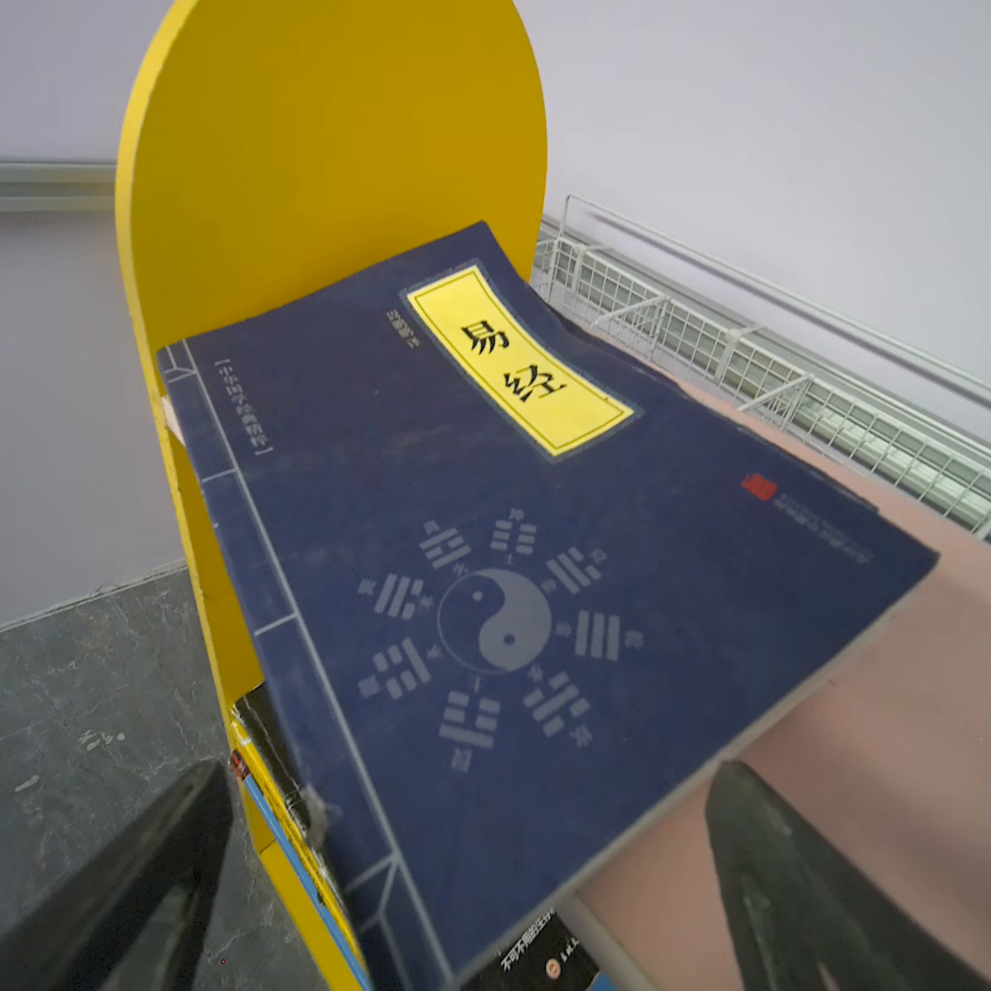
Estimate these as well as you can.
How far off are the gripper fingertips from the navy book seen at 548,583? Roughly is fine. ~5 cm
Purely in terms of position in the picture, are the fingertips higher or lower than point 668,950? higher
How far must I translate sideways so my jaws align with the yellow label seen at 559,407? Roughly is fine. right: 3 cm
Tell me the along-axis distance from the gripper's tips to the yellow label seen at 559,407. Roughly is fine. ~10 cm
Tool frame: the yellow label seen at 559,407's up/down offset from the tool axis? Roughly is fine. up: 3 cm
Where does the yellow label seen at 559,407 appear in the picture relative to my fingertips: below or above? above
